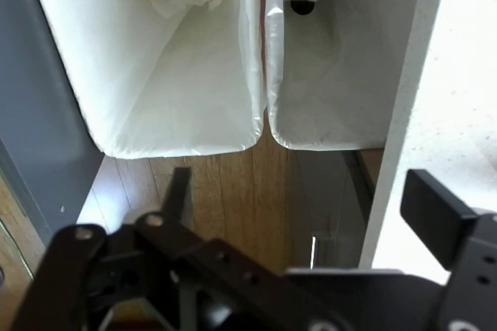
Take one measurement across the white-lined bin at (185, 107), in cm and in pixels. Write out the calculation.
Real size: about 27.9 cm
Edges: (60, 54), (260, 44)
Size in the image = sqrt((260 - 60)^2 + (54 - 44)^2) = 200 px
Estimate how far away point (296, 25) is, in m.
0.865
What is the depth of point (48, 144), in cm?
50.5
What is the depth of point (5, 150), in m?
0.419
